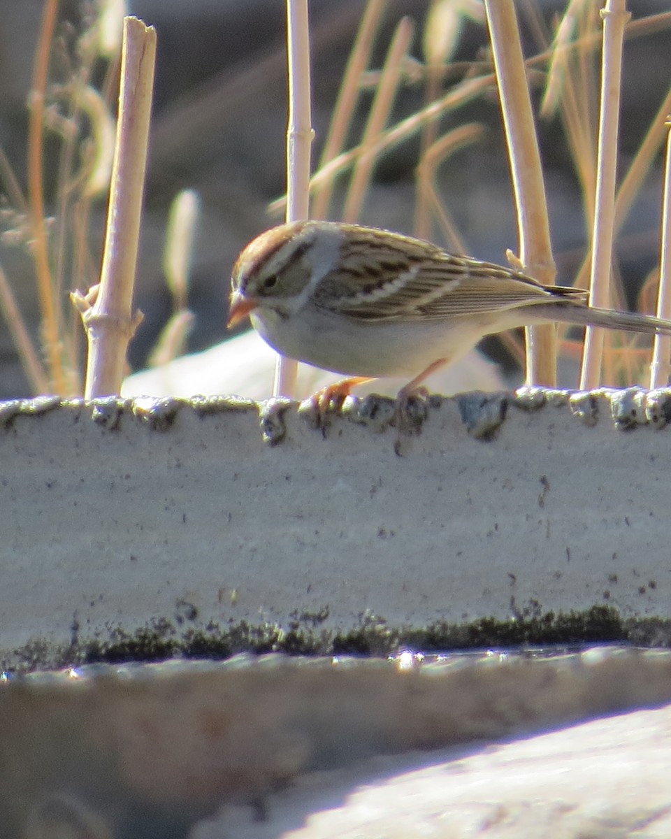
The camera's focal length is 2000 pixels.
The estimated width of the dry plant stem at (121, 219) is 0.9 cm.
